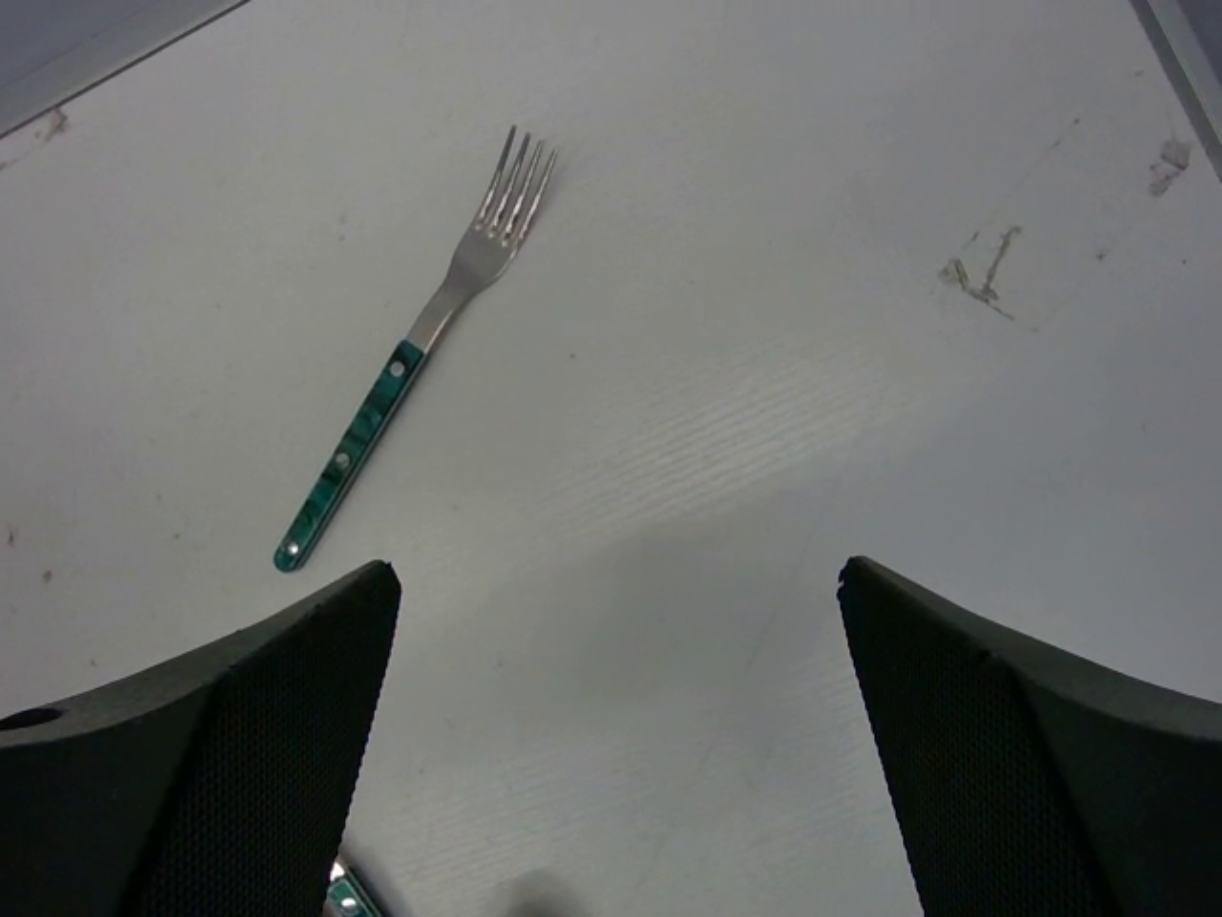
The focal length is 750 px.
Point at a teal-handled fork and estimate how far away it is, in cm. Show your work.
Position in the image: (493, 237)
Endpoints: (314, 547), (541, 142)
Apparent size = sqrt((541 - 314)^2 + (547 - 142)^2) = 464 px
True size: about 20.2 cm
Depth = focal length * true size / apparent size = 750 * 20.2 / 464 = 32.7 cm
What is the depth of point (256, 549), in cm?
33.9
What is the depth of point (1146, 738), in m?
0.062
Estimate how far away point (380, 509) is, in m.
0.331
